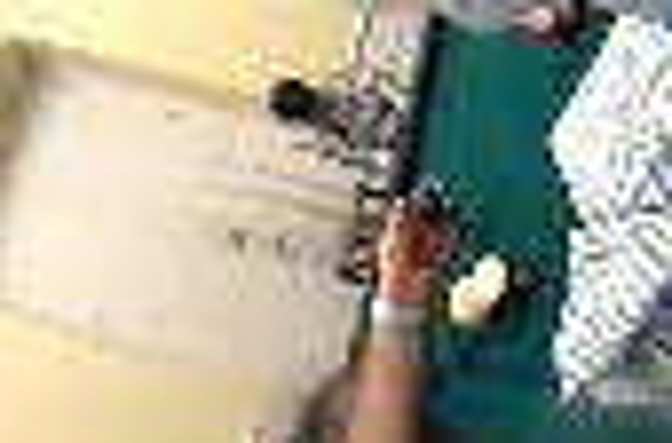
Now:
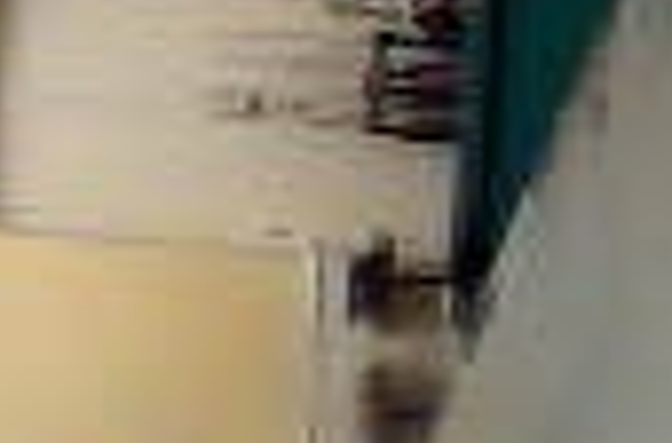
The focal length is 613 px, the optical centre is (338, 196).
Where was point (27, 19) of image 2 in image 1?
[48, 117]
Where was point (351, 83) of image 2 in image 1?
[326, 228]
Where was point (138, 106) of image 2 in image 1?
[129, 214]
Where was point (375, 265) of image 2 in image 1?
[318, 402]
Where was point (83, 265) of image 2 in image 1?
[43, 347]
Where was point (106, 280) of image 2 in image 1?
[61, 367]
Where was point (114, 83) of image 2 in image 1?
[113, 188]
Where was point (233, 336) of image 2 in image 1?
out of view
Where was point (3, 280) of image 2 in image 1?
out of view
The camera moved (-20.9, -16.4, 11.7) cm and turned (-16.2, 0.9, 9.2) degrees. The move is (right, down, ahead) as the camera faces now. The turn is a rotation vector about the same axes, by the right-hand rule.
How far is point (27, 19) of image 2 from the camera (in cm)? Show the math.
Same point in image 1: (48, 117)
Lens distortion: too large to triangulate
Depth by eye ≈ 311.6 cm
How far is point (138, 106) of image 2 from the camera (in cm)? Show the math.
Same point in image 1: (129, 214)
Lens distortion: too large to triangulate
Depth by eye ≈ 312.7 cm
